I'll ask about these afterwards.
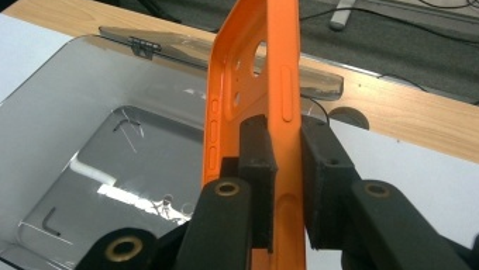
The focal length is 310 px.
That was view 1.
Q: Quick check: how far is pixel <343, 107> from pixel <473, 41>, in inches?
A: 56.6 in
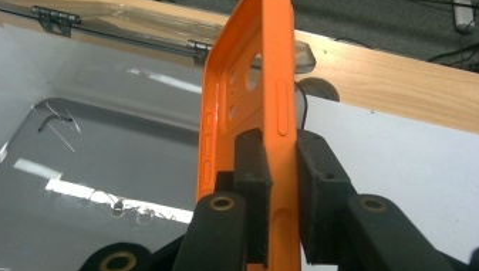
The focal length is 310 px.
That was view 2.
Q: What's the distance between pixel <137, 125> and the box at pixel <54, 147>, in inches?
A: 2.7 in
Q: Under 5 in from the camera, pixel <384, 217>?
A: Yep
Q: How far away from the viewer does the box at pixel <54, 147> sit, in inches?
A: 10.3 in
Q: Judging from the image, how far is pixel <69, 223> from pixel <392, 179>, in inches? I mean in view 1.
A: 11.9 in
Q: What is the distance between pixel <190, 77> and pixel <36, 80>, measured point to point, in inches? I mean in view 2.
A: 5.7 in
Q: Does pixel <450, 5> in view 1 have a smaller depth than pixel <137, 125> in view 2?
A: Nope
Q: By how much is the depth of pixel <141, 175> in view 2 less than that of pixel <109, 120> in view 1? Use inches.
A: 3.4 in
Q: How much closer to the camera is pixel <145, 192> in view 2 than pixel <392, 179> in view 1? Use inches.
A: 1.7 in
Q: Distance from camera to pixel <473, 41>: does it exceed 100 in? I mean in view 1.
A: Nope
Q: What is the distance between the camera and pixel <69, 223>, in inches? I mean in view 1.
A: 11.0 in
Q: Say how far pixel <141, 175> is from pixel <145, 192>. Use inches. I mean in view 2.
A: 0.6 in
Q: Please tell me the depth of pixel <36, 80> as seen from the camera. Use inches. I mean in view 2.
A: 11.6 in
